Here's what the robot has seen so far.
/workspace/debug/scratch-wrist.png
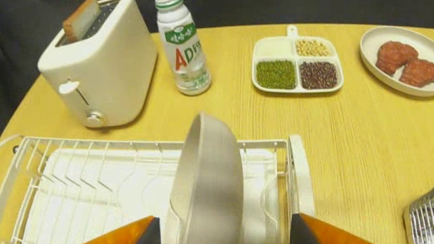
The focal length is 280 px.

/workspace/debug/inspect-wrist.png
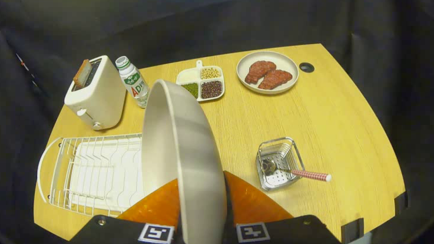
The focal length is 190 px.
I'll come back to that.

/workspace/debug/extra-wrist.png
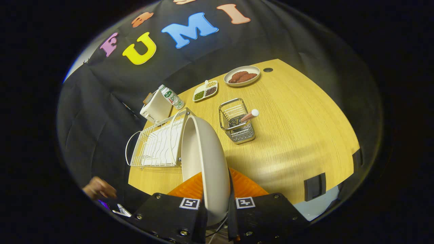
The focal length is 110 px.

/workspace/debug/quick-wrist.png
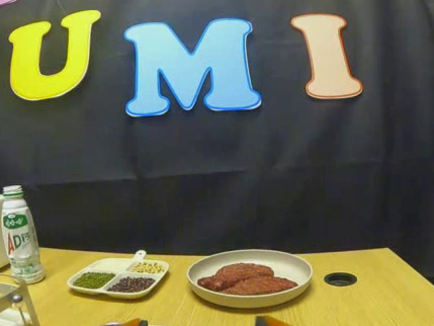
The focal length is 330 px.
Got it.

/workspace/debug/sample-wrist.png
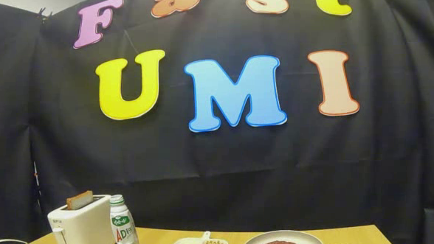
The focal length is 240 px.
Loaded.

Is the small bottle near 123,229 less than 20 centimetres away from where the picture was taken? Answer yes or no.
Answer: no
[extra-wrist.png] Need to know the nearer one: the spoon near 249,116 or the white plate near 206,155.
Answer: the white plate
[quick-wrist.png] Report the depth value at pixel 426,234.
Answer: roughly 77.1 centimetres
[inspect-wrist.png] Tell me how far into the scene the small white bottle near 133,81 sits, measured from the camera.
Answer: roughly 47.8 centimetres
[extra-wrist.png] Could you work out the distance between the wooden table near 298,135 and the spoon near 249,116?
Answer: roughly 17.1 centimetres
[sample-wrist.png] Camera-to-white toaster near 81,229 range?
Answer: roughly 48.0 centimetres
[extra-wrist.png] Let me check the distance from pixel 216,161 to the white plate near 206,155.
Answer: roughly 1.0 centimetres
